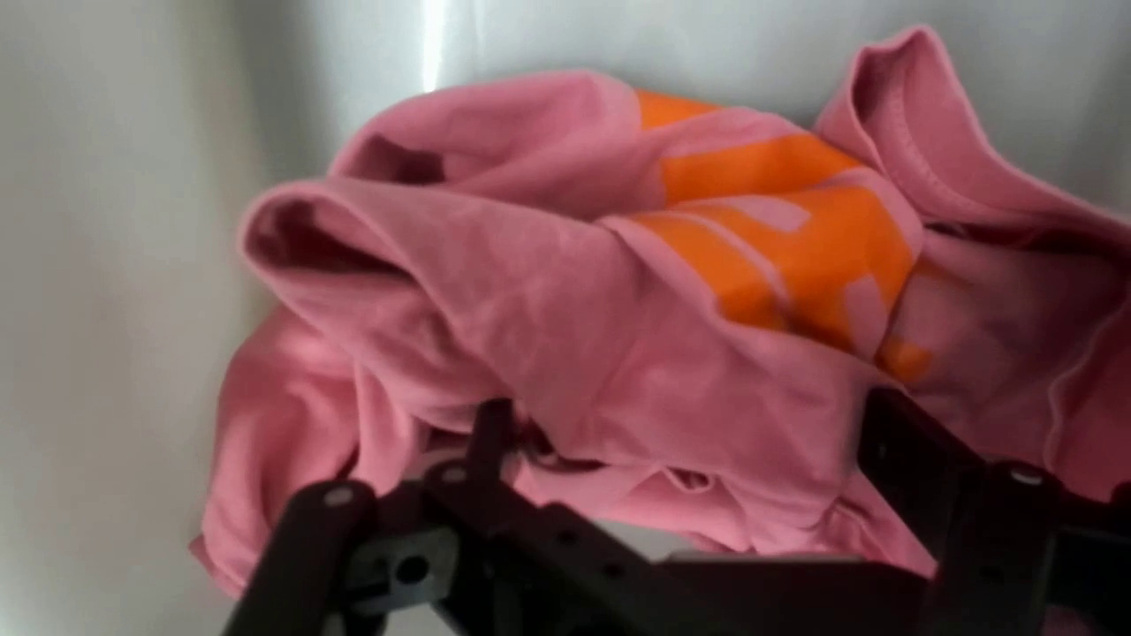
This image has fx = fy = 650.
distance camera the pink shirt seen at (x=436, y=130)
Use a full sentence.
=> The pink shirt seen at (x=436, y=130) sits 14.2 centimetres from the camera.
